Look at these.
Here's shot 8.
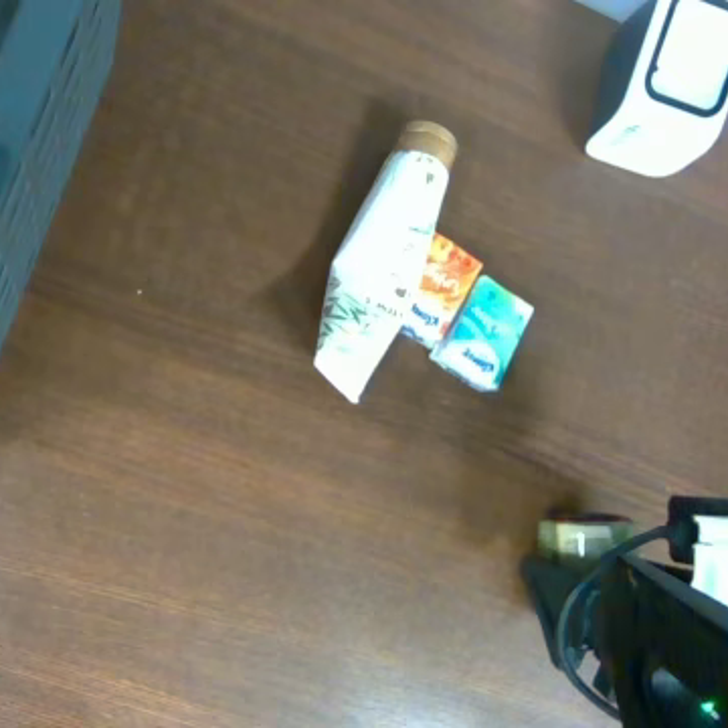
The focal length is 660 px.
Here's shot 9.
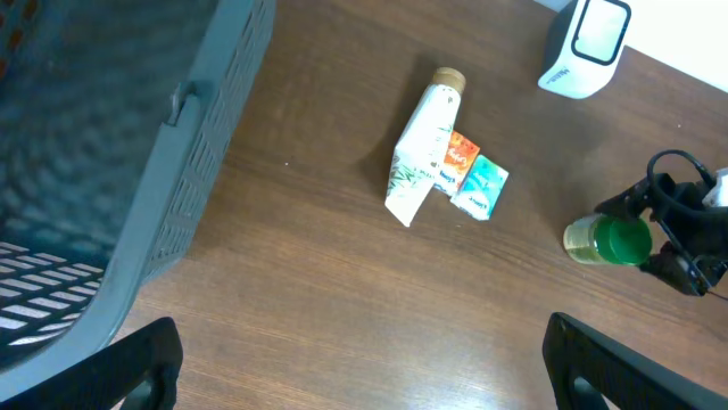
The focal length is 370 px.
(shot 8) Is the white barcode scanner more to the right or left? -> Right
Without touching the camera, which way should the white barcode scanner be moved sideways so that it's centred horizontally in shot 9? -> Left
